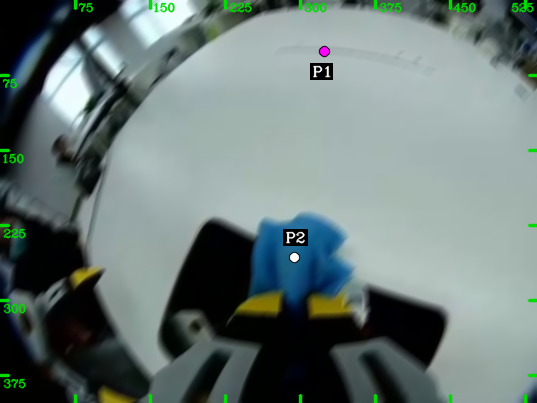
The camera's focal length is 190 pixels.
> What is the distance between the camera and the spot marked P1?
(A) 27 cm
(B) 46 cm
(A)
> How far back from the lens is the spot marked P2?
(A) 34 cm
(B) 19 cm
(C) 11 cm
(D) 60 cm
(C)
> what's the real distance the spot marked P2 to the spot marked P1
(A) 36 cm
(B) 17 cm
(A)
